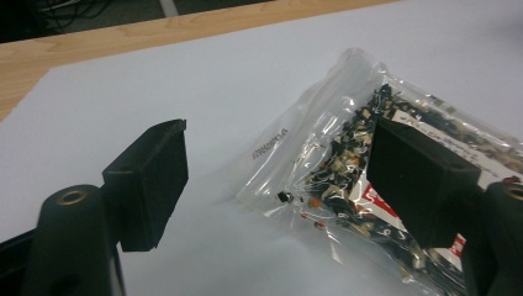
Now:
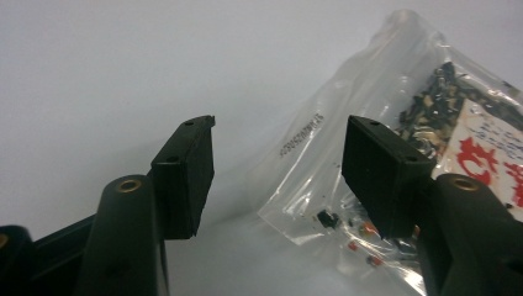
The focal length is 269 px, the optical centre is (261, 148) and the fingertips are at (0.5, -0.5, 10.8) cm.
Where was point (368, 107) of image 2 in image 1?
[318, 121]
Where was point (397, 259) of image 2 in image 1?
[334, 221]
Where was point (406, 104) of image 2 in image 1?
[349, 116]
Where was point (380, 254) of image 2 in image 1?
[322, 219]
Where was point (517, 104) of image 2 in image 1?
[441, 111]
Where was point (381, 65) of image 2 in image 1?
[331, 90]
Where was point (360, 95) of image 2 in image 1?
[314, 113]
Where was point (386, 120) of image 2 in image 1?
[333, 129]
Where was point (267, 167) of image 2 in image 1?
[245, 166]
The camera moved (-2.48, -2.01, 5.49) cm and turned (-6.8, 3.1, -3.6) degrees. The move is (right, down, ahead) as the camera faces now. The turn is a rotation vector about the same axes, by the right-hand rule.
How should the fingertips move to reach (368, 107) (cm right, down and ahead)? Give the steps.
Match in image 1: (318, 121)
Lens distortion: small
Without the rotation = (318, 121) rotated by (6.8, -3.1, 3.6) degrees = (306, 92)
Disparity in x = 306 − 368 = -62 px
Pixels from centre = 306 − 261 = 45 px
Depth = (focal length × move right − pixels from centre × move ahead) / disparity = (269 × (-2.48) − 45 × 5.49) / (-62) = (-667.12 − 247.05) / (-62) = -914.17 / (-62) = 14.7 cm
Right of the camera = (x − centre x) × depth / focal length = (368 − 261) × 14.7 / 269 = 5.8 cm
Down from the camera = (y − centre y) × depth / focal length = (107 − 148) × 14.7 / 269 = -2.2 cm
From the fingertips = (right, down, depth) − fingertips = (5.8, -2.2, 14.7) − (0.5, -0.5, 10.8) = (5.3, -1.7, 3.9) cm
Would closing now pinch that exact spot? no
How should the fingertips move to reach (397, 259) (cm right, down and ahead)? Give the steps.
Match in image 1: (334, 221)
Lens distortion: small
Without the rotation = (334, 221) rotated by (6.8, -3.1, 3.6) degrees = (313, 191)
Disparity in x = 313 − 397 = -84 px
Pixels from centre = 313 − 261 = 52 px
Depth = (focal length × move right − pixels from centre × move ahead) / disparity = (269 × (-2.48) − 52 × 5.49) / (-84) = (-667.12 − 285.48) / (-84) = -952.6 / (-84) = 11.3 cm
Right of the camera = (x − centre x) × depth / focal length = (397 − 261) × 11.3 / 269 = 5.7 cm
Down from the camera = (y − centre y) × depth / focal length = (259 − 148) × 11.3 / 269 = 4.7 cm
From the fingertips = (right, down, depth) − fingertips = (5.7, 4.7, 11.3) − (0.5, -0.5, 10.8) = (5.2, 5.2, 0.5) cm
Would closing now pinch that exact spot? no
